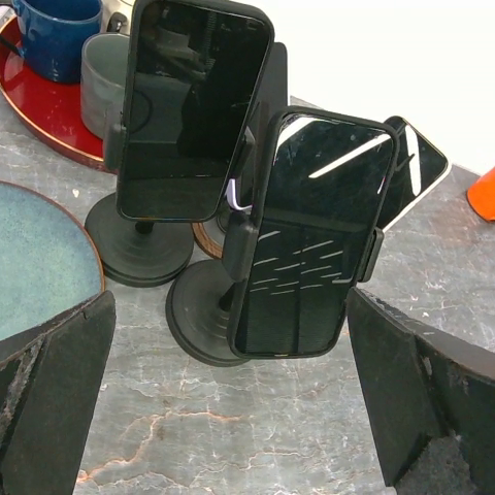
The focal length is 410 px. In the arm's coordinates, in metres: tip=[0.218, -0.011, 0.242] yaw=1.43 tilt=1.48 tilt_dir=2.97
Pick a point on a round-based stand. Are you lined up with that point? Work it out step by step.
Round-based stand: at (142, 255)
Spot straight below the gripper: (128, 421)
Error right in the picture ≈ -0.011 m, after correcting for the viewing angle (in raw pixels, the point is right of the landing spot)
Error up in the picture ≈ 0.148 m
Picture right, in the arm's axes = (cos(yaw), sin(yaw)) = (cos(1.43), sin(1.43)) = (0.140, 0.990)
Picture up, in the arm's axes = (-sin(yaw), cos(yaw)) = (-0.990, 0.140)
Move = error right × picture right + error up × picture up = -0.011 × (0.140, 0.990) + 0.148 × (-0.990, 0.140) = (-0.148, 0.010) m
New position = tip + move = (0.218, -0.011) + (-0.148, 0.010) = (0.070, -0.001) m
Length of the move = √((-0.148)² + 0.010²) = 0.148 m
Lined up (within 0.02 m)? 0.148 ≥ 0.02, so no
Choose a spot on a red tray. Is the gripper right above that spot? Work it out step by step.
Red tray: at (46, 105)
Spot straight below the gripper: (128, 421)
Error right in the picture ≈ -0.145 m
Error up in the picture ≈ 0.329 m
Picture right, in the arm's axes = (cos(yaw), sin(yaw)) = (cos(1.43), sin(1.43)) = (0.140, 0.990)
Picture up, in the arm's axes = (-sin(yaw), cos(yaw)) = (-0.990, 0.140)
Move = error right × picture right + error up × picture up = -0.145 × (0.140, 0.990) + 0.329 × (-0.990, 0.140) = (-0.346, -0.097) m
New position = tip + move = (0.218, -0.011) + (-0.346, -0.097) = (-0.128, -0.108) m
Length of the move = √((-0.346)² + (-0.097)²) = 0.359 m
Lined up (within 0.02 m)? 0.359 ≥ 0.02, so no
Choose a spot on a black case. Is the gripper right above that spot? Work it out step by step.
Black case: at (371, 246)
Spot straight below the gripper: (128, 421)
Error right in the picture ≈ 0.101 m
Error up in the picture ≈ 0.068 m
Picture right, in the arm's axes = (cos(yaw), sin(yaw)) = (cos(1.43), sin(1.43)) = (0.140, 0.990)
Picture up, in the arm's axes = (-sin(yaw), cos(yaw)) = (-0.990, 0.140)
Move = error right × picture right + error up × picture up = 0.101 × (0.140, 0.990) + 0.068 × (-0.990, 0.140) = (-0.053, 0.110) m
New position = tip + move = (0.218, -0.011) + (-0.053, 0.110) = (0.165, 0.099) m
Length of the move = √((-0.053)² + 0.110²) = 0.122 m
Lined up (within 0.02 m)? 0.122 ≥ 0.02, so no
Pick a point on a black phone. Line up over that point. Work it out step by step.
Black phone: at (198, 57)
Spot straight below the gripper: (128, 421)
Error right in the picture ≈ -0.022 m, after correcting for the viewing angle (in raw pixels, the point is right of the landing spot)
Error up in the picture ≈ 0.135 m
Picture right, in the arm's axes = (cos(yaw), sin(yaw)) = (cos(1.43), sin(1.43)) = (0.140, 0.990)
Picture up, in the arm's axes = (-sin(yaw), cos(yaw)) = (-0.990, 0.140)
Move = error right × picture right + error up × picture up = -0.022 × (0.140, 0.990) + 0.135 × (-0.990, 0.140) = (-0.137, -0.003) m
New position = tip + move = (0.218, -0.011) + (-0.137, -0.003) = (0.081, -0.014) m
Length of the move = √((-0.137)² + (-0.003)²) = 0.137 m
Lined up to begin with (within 0.02 m)? 0.137 ≥ 0.02, so no
